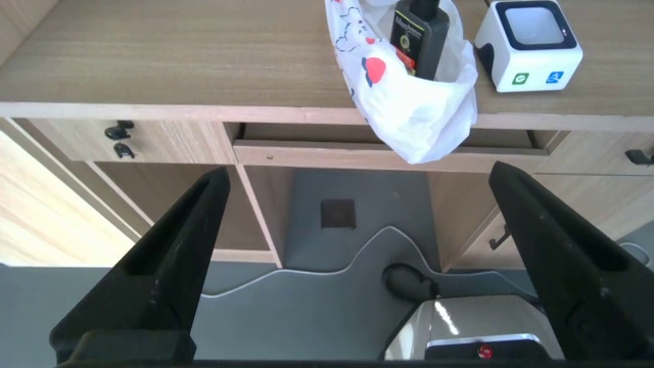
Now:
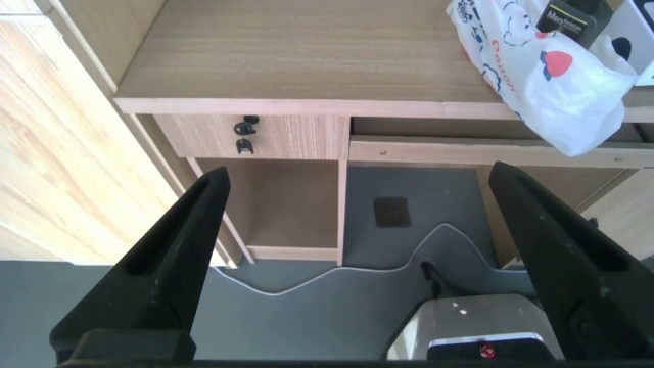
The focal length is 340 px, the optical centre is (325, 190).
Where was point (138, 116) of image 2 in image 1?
[14, 119]
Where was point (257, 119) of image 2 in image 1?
[131, 123]
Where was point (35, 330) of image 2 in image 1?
out of view
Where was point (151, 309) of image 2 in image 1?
on the gripper
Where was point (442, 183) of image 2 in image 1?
[392, 185]
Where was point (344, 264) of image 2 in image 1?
[285, 266]
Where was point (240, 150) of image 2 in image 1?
[121, 155]
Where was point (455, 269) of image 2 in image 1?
[395, 272]
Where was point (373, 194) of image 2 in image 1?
[321, 196]
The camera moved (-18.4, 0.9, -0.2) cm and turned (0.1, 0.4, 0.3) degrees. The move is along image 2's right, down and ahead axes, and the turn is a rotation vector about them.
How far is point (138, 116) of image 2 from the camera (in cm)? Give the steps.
Same point in image 1: (14, 119)
Lens distortion: small
Corrected for the turn = (14, 119) rotated by (-0.1, -0.4, -0.3) degrees = (9, 121)
Parallax in x = 9 - 138 = -129 px
Pixels from centre = 9 - 325 = -316 px
Depth = (focal length * move right - pixels from centre * move ahead) / parallax = (340 * (-18.4) - (-316) * (-0.2)) / (-129) = (-6256 - 63.2) / (-129) = -6319.2 / (-129) = 49.0 cm
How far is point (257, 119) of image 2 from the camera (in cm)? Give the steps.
Same point in image 1: (131, 123)
Lens distortion: small
Corrected for the turn = (131, 123) rotated by (-0.1, -0.4, -0.3) degrees = (128, 124)
Parallax in x = 128 - 257 = -129 px
Pixels from centre = 128 - 325 = -197 px
Depth = (focal length * move right - pixels from centre * move ahead) / parallax = (340 * (-18.4) - (-197) * (-0.2)) / (-129) = (-6256 - 39.4) / (-129) = -6295.4 / (-129) = 48.8 cm
